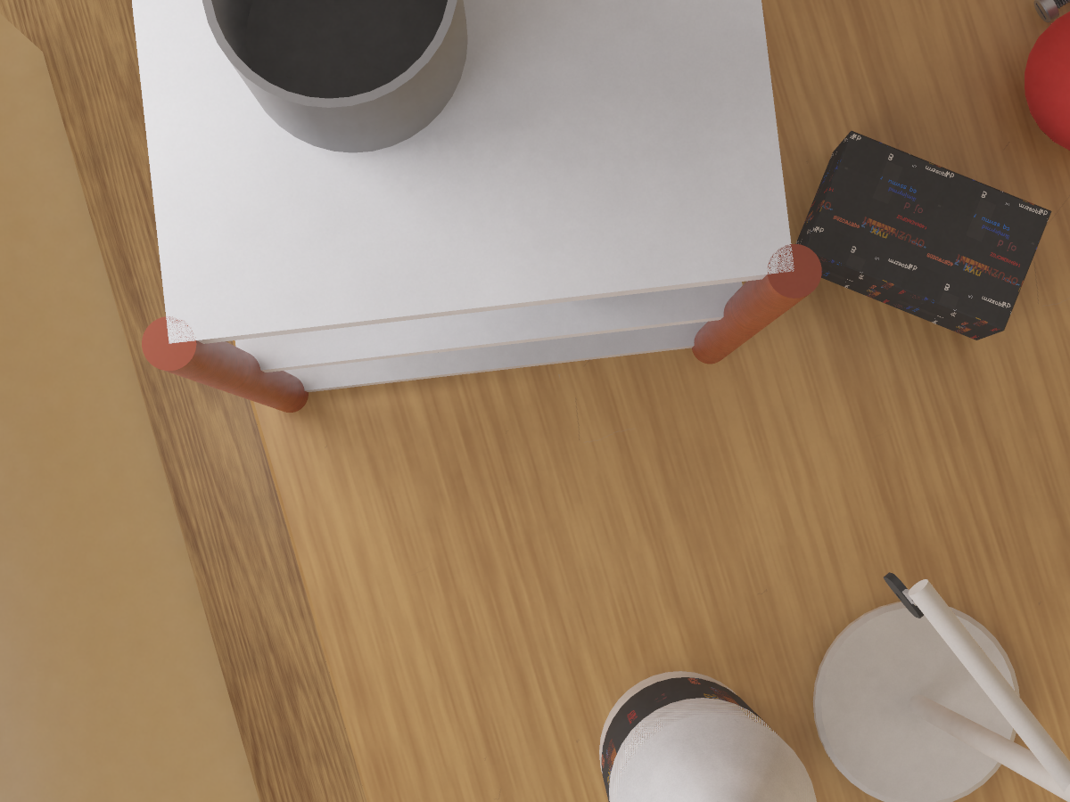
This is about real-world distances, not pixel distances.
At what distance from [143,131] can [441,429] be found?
0.996 meters

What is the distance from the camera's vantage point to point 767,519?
45.68 inches

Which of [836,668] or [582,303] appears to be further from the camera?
[836,668]

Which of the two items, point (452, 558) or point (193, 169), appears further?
point (452, 558)

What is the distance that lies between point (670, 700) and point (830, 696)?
0.162 m

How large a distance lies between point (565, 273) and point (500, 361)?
367 millimetres

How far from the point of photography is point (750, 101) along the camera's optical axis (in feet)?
2.575

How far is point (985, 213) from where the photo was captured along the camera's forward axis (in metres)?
1.097

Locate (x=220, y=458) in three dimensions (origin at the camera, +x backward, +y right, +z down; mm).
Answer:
(-2047, -302, 55)

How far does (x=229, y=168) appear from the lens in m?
0.784

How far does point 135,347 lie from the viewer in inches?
80.78

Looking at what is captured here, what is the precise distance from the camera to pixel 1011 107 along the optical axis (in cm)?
117.0

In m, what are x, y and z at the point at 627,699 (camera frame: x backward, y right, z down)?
(-1.124, 0.049, 0.158)

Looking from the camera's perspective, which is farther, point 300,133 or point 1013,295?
point 1013,295

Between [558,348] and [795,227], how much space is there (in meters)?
0.148

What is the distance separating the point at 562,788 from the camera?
1154 millimetres

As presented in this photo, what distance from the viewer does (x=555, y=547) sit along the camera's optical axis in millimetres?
1160
